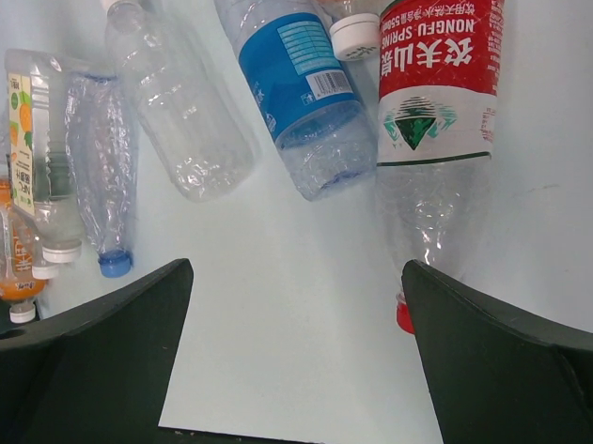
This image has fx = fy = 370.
deeper object, pixel x=458, y=343 vs the red-labelled bottle at x=431, y=80:
The red-labelled bottle at x=431, y=80.
the blue-labelled bottle at x=300, y=66 distance from viewpoint:
22.0cm.
viewer distance to pixel x=31, y=280:
52.8cm.
